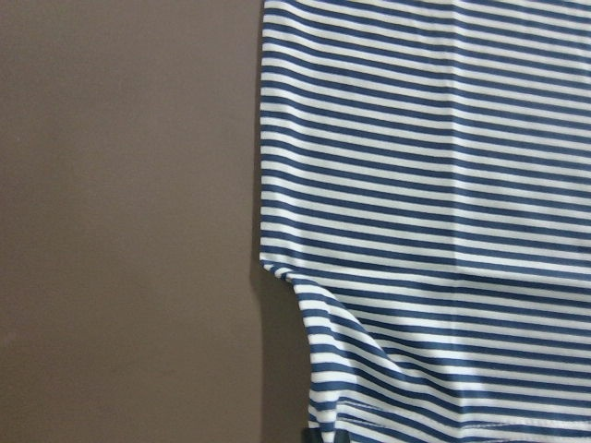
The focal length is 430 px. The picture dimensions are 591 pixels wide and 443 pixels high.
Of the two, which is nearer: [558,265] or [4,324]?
[4,324]

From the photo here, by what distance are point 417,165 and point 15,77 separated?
6.92 inches

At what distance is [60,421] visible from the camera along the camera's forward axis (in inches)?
6.79

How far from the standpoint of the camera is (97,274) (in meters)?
0.177

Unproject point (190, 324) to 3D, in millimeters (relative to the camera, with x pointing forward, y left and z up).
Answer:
(180, 44, -42)

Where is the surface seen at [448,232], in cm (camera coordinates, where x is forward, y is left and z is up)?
(19.3, -6.8, -0.4)

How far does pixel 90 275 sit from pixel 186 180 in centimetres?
5.5

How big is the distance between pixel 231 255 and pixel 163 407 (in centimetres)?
6.8

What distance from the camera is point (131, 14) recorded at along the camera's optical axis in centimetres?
18.4

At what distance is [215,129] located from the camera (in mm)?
185

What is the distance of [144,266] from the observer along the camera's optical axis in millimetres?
179

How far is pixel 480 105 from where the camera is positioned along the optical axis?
0.199 metres

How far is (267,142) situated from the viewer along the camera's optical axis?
18.6 centimetres

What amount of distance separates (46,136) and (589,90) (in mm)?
248

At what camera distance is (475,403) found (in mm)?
189

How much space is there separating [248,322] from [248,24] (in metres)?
0.130

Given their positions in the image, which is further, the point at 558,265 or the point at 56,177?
the point at 558,265

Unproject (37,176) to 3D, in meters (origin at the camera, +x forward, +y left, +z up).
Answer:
(0.177, 0.107, 0.020)

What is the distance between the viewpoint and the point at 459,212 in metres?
0.194

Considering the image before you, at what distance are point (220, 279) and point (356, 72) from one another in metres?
0.111

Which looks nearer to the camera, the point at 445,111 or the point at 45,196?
the point at 45,196
